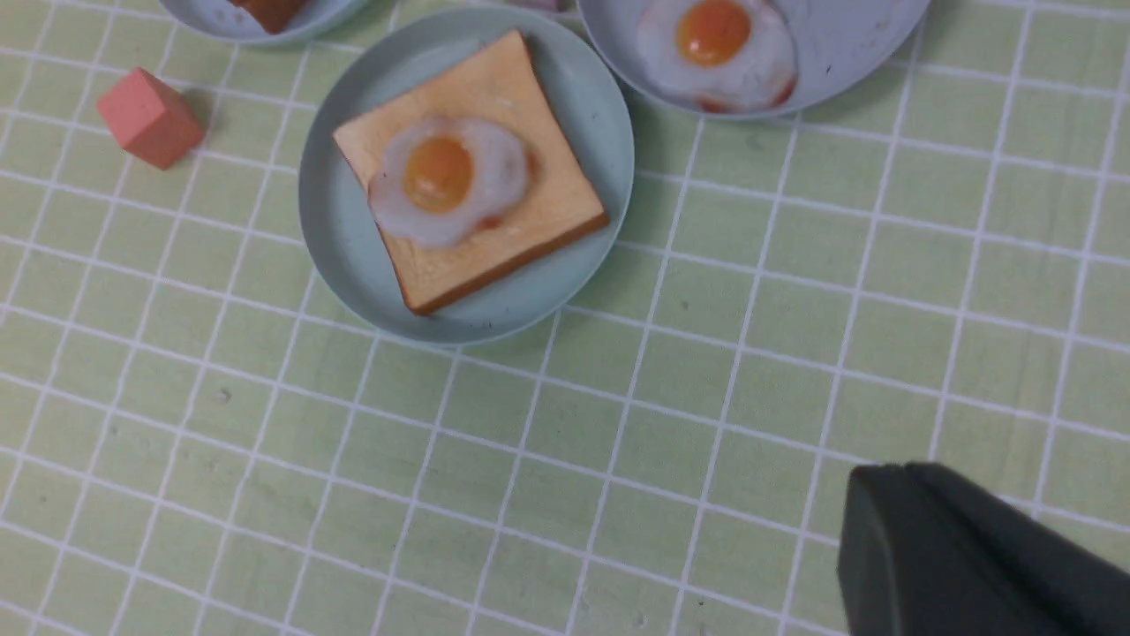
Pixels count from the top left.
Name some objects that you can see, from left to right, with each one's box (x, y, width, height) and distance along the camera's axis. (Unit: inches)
1. pink block: [96, 68, 109, 102]; 18.1 in
2. light blue plate: [299, 7, 335, 337]; 17.8 in
3. bread slice: [333, 30, 276, 285]; 16.8 in
4. fried egg: [369, 117, 161, 132]; 16.4 in
5. fried egg: [637, 0, 160, 112]; 16.4 in

